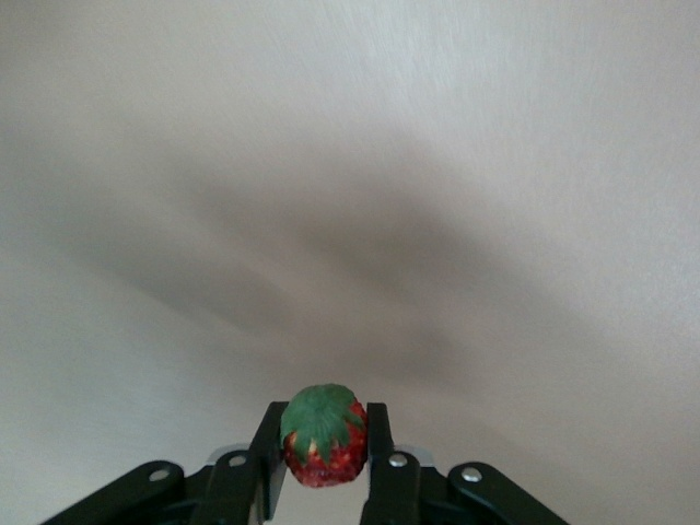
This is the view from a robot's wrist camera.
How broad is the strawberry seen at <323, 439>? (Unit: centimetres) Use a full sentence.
Width-wise, the strawberry seen at <323, 439> comes in at 2.7 centimetres.
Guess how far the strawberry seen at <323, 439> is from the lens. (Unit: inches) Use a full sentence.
From the viewpoint of this photo, the strawberry seen at <323, 439> is 5.0 inches away.
